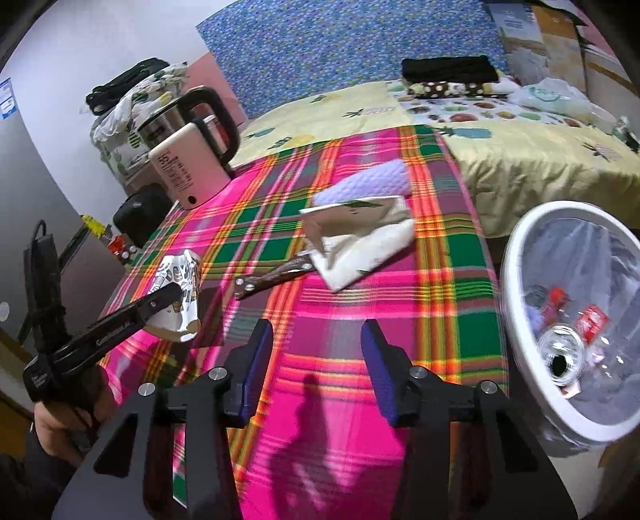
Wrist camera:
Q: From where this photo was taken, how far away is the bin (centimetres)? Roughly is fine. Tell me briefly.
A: Looking through the camera, the bin is about 15 centimetres away.
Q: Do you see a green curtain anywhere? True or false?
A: False.
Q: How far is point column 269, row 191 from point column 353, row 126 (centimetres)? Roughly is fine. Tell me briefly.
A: The distance separating point column 269, row 191 and point column 353, row 126 is roughly 49 centimetres.
